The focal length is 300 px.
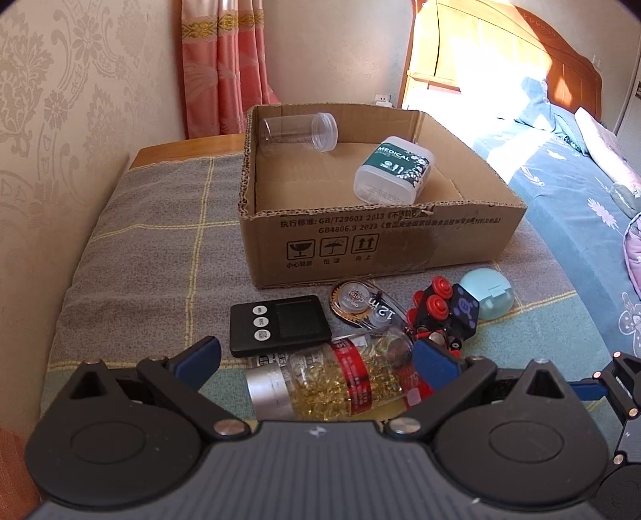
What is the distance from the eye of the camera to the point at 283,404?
0.445ft

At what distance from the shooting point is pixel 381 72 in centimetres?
124.3

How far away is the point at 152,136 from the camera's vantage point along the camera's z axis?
1.670 ft

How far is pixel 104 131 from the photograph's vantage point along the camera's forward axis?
12.06 inches

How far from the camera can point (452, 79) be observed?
3.644ft

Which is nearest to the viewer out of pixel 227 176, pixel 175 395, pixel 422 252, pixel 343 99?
pixel 175 395

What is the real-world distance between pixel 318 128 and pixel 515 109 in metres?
1.400

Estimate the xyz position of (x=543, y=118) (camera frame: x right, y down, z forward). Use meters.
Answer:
(1.205, -0.803, 1.094)

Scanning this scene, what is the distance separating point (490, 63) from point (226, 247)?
154.8 cm

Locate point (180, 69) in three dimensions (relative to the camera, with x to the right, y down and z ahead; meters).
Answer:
(-0.398, -0.581, 0.662)

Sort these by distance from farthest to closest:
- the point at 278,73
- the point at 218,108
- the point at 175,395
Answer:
the point at 278,73 → the point at 218,108 → the point at 175,395

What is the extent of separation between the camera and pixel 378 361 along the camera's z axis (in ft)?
0.493

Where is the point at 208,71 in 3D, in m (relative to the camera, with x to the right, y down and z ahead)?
(-0.297, -0.541, 0.649)

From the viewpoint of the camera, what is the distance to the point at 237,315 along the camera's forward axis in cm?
21.2

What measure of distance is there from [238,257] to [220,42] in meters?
0.712

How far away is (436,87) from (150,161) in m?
1.297

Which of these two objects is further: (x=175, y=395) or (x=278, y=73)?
(x=278, y=73)

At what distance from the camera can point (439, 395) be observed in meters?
0.071

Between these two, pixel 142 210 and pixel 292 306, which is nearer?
pixel 292 306

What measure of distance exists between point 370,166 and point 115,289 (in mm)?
262

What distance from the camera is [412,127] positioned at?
40.3cm

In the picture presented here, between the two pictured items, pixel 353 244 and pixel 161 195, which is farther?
pixel 161 195

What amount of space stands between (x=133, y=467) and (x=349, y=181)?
1.066 ft
